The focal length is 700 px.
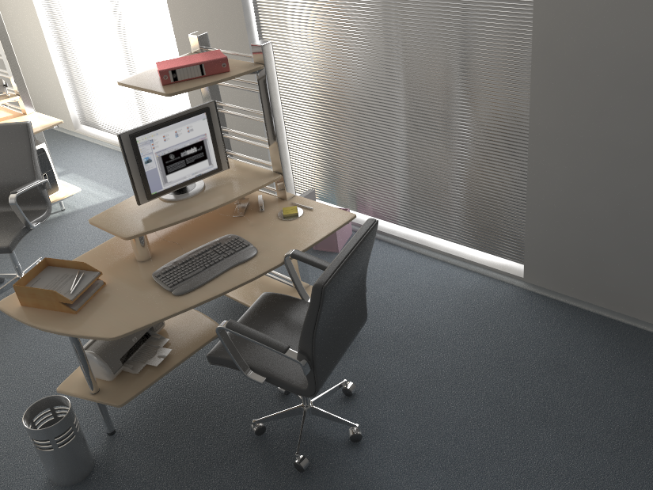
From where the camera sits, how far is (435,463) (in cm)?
307

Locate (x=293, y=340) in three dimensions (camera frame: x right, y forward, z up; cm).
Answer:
(-15, 306, -42)

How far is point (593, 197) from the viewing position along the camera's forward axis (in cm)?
349

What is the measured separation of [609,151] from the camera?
10.9ft

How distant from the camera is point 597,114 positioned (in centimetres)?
326

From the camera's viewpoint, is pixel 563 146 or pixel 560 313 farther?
pixel 560 313

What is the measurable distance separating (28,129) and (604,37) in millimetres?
3295

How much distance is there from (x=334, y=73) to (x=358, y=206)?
0.93m

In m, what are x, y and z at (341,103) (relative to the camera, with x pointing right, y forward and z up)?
(0.09, 4.41, 0.89)

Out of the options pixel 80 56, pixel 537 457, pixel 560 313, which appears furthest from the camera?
pixel 80 56

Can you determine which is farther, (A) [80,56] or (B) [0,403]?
(A) [80,56]

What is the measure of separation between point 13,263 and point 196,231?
5.49 feet

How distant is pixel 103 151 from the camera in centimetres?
649

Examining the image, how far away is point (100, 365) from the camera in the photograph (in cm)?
329

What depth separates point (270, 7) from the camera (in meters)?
4.42

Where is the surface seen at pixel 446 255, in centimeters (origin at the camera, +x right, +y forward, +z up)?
(74, 435, -6)

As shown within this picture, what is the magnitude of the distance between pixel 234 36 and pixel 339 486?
3.01 metres

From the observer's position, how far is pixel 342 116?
4468 mm

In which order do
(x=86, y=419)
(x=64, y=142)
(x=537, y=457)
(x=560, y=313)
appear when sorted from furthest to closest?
1. (x=64, y=142)
2. (x=560, y=313)
3. (x=86, y=419)
4. (x=537, y=457)

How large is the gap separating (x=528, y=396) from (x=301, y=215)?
55.1 inches

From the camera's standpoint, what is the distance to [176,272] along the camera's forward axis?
3.20 m

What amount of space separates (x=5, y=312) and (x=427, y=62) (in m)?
2.48

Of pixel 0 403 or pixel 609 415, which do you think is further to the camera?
pixel 0 403
